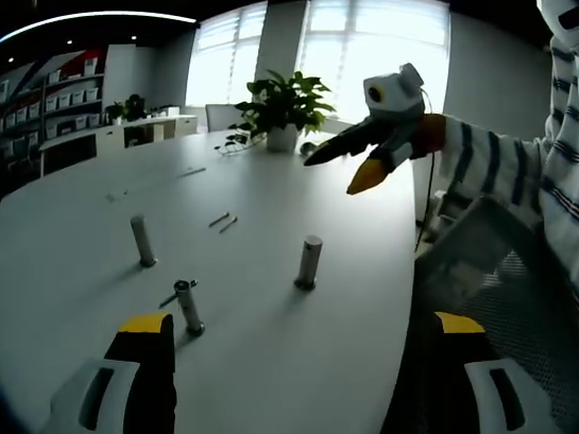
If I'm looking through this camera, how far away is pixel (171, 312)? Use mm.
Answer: 197 mm
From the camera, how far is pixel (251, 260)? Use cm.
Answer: 29.3 cm
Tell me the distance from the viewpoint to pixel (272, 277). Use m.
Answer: 0.270 m
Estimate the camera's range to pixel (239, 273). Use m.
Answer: 0.268 m
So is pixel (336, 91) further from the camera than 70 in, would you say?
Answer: Yep
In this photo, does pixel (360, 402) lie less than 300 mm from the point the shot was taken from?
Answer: Yep
